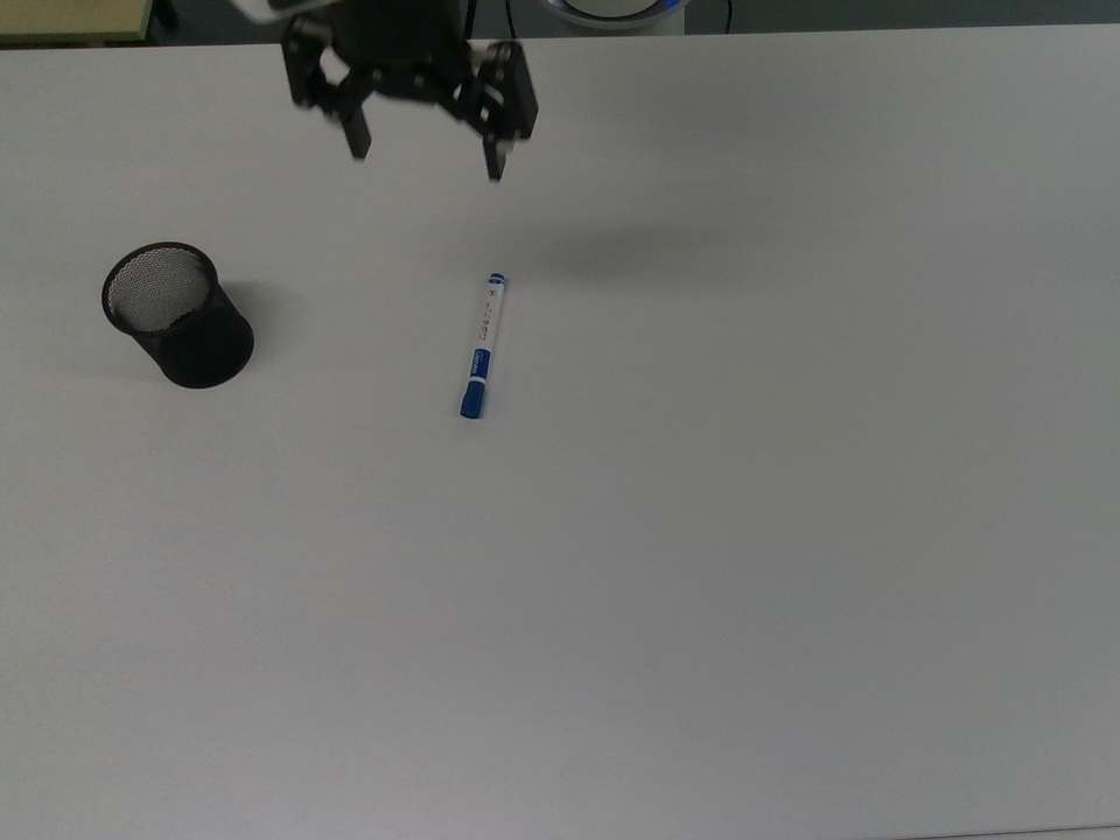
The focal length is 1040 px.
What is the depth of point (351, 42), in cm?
57.6
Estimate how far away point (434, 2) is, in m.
0.566
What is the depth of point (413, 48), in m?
0.579
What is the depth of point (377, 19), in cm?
55.8
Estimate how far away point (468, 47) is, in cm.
62.0
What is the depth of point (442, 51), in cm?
60.7
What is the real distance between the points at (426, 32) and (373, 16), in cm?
3.0
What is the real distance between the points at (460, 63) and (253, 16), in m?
0.130
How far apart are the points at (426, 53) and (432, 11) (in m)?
0.026
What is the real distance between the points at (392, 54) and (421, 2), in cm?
3.6
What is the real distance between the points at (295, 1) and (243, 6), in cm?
2.6
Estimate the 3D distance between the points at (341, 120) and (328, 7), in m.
0.113
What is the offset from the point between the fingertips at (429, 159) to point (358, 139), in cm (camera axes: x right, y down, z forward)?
-4.3, -0.9, -1.6
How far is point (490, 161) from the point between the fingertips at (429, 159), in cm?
5.1
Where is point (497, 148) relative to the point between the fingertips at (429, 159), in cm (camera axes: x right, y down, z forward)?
5.1, 0.0, -2.7
